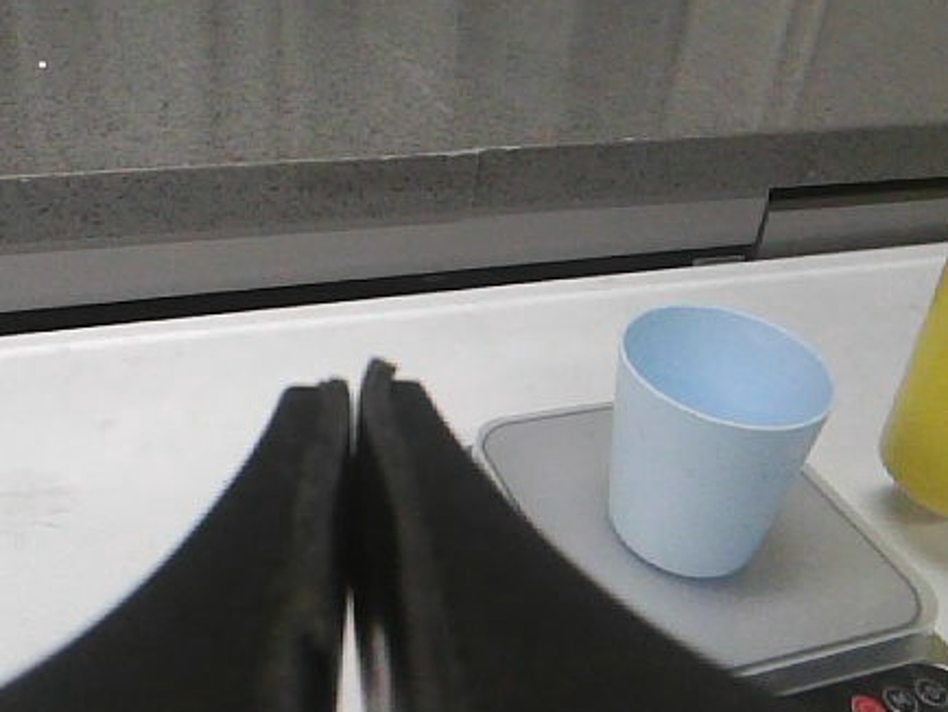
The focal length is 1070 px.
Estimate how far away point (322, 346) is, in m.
0.58
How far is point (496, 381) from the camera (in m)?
0.57
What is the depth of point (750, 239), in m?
0.71
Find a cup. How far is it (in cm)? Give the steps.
Position in the image: (726, 394)
Edge pixels: (707, 575), (732, 310)
Apparent span = sqrt((732 - 707)^2 + (575 - 310)^2) = 266 px
Real span ≈ 9.8 cm
Depth = focal length * real span / apparent span = 1070 * 9.8 / 266 = 39.4 cm
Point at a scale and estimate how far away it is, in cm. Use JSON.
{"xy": [822, 619], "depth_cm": 39.2}
